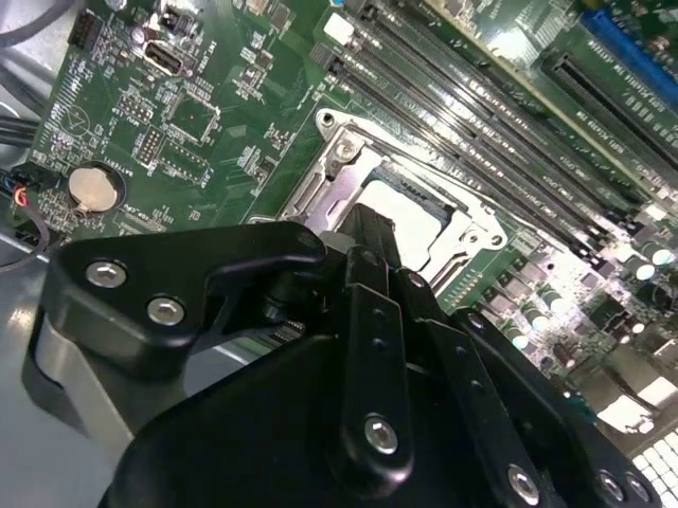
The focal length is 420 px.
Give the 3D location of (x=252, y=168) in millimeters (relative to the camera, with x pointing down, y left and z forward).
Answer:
(-36, 37, 181)

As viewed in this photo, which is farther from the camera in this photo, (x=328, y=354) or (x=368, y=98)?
(x=368, y=98)

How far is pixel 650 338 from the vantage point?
0.21 metres

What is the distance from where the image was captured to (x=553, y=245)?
0.20 meters

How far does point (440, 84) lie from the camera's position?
164mm

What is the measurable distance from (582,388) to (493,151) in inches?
5.46

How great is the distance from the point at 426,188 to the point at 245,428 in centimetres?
14.1

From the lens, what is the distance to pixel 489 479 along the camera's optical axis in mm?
63

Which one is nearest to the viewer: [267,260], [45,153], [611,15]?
[267,260]

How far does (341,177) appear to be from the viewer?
175mm

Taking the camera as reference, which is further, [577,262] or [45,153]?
[577,262]

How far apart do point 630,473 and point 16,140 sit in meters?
0.24

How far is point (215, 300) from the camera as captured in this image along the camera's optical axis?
9.2 centimetres

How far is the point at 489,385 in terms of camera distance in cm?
8.6

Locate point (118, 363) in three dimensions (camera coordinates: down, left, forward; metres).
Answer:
(0.018, 0.036, 0.067)

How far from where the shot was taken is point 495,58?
161 mm

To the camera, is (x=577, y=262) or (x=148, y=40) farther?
(x=577, y=262)

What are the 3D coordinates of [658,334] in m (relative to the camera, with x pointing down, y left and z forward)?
(0.042, -0.162, 0.209)

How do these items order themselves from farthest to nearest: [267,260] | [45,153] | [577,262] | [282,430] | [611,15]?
[577,262]
[45,153]
[611,15]
[267,260]
[282,430]

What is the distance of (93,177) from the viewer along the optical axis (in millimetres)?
175

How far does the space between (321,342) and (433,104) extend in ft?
0.40

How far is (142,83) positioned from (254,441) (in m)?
0.16

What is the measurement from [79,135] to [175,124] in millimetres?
41
